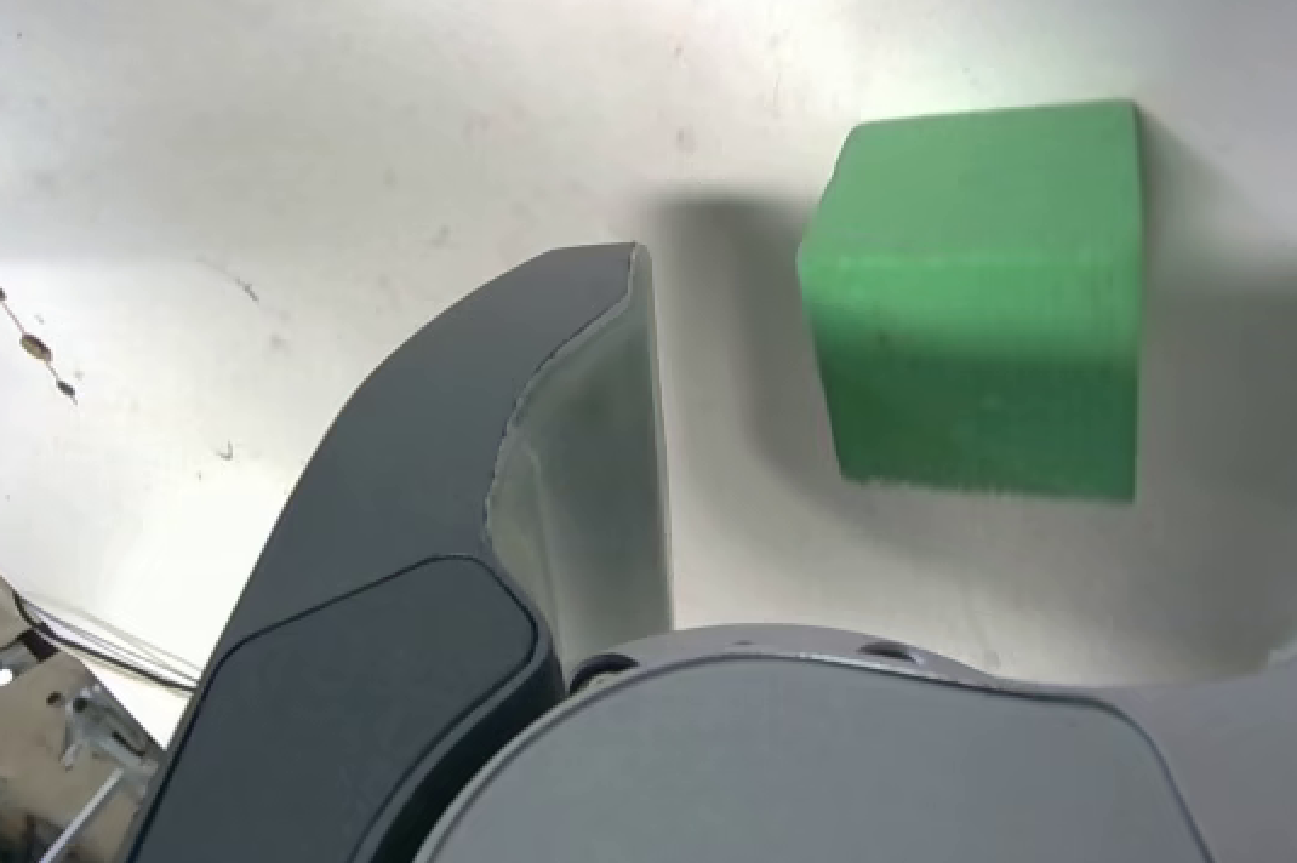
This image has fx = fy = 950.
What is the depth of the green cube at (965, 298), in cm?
9.7
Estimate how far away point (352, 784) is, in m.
0.061
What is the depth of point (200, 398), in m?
0.267
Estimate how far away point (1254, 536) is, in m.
0.167
